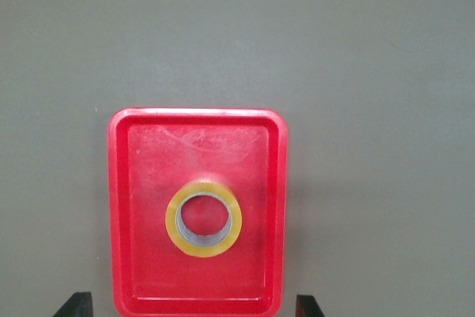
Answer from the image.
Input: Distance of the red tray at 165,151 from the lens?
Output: 0.539 m.
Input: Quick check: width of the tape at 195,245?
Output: 0.110 m.
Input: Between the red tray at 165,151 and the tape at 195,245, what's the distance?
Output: 0.151 m.
